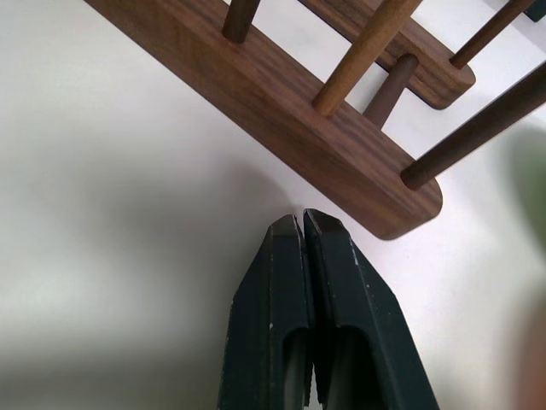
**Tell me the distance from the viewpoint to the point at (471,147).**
95 mm

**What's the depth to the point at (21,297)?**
74 mm

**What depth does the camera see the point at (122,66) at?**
115 mm

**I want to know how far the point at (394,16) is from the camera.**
83 mm

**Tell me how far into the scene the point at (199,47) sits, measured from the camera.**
109 mm

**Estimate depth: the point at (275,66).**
113 mm

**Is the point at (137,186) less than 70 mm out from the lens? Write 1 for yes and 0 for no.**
0

